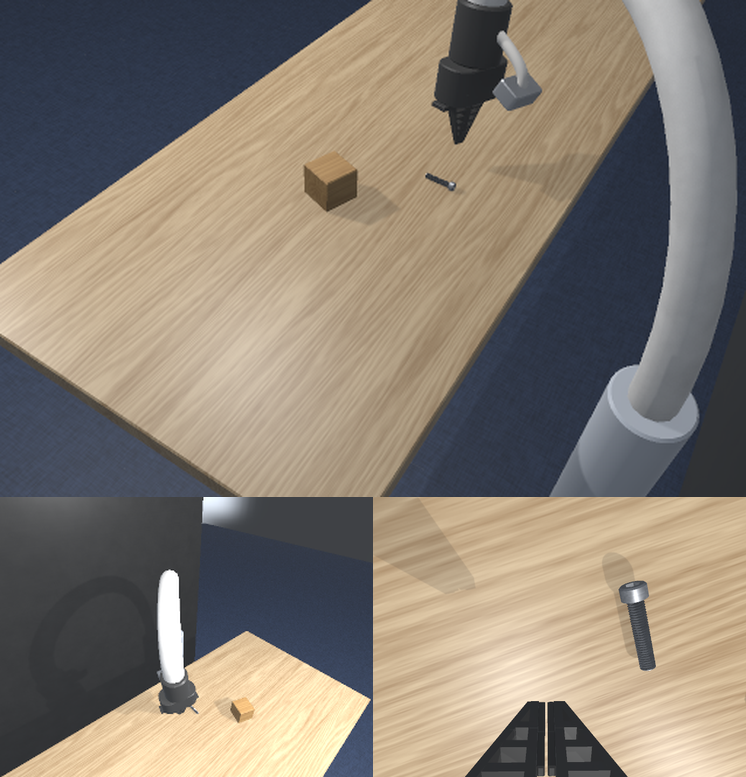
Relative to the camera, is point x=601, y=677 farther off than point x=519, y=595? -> yep
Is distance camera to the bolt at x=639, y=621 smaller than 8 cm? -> nope
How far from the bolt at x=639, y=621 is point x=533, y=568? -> Close to 5.3 cm.
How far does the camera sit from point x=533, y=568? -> 13.0 cm.
